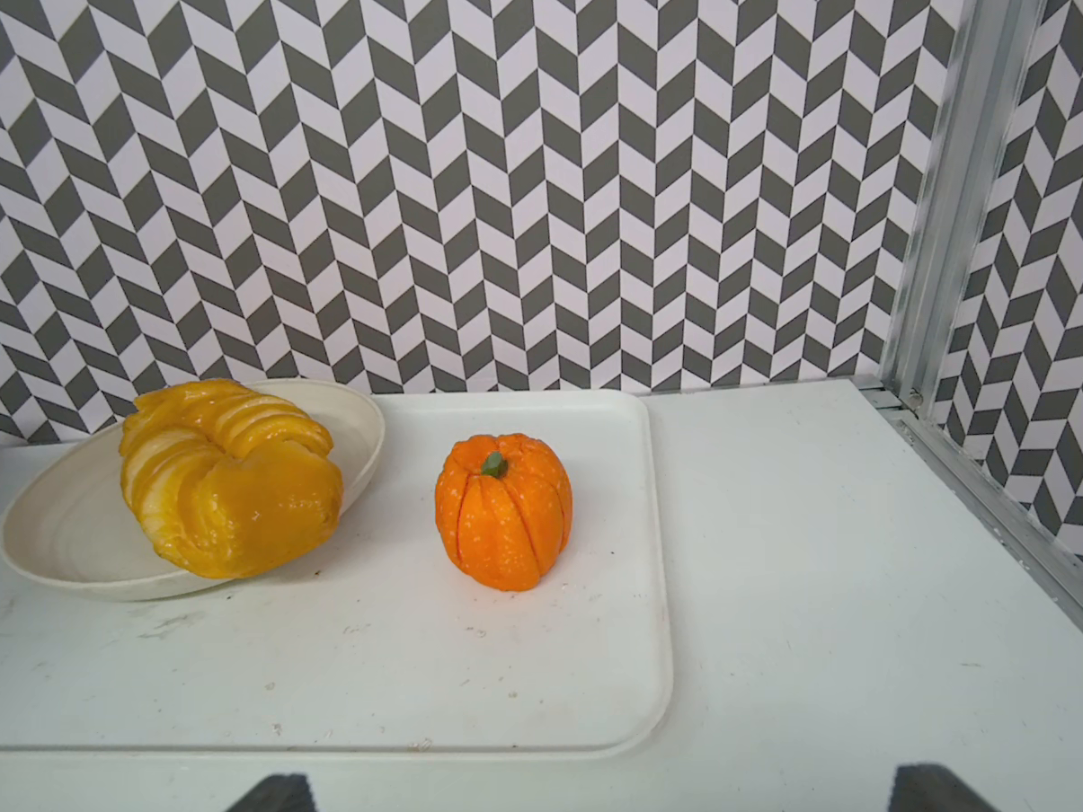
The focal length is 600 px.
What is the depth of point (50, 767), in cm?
23.7
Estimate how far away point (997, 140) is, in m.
0.385
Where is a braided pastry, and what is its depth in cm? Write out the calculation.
Position in the image: (229, 478)
Endpoints: (120, 479), (341, 479)
Size in pixels = 341 - 120 = 221 px
True size ≈ 11.0 cm
Depth = focal length * true size / size in pixels = 600 * 11.0 / 221 = 29.9 cm
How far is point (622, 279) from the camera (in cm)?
45.0
